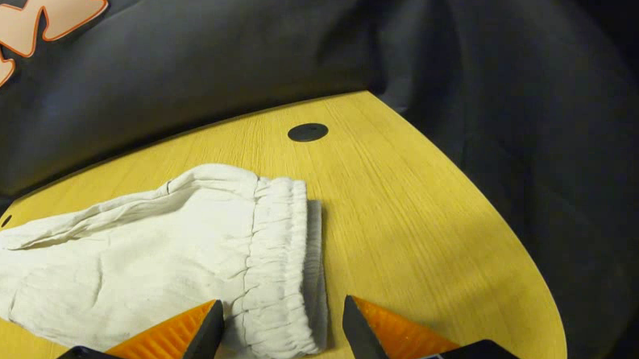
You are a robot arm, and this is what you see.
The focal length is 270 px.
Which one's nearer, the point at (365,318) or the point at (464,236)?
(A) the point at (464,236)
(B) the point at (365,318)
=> (B)
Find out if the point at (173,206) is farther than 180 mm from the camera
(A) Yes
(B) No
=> (A)
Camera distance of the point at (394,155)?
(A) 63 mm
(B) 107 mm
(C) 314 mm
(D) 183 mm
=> (C)
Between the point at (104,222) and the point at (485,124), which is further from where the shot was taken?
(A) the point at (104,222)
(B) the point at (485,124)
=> (B)
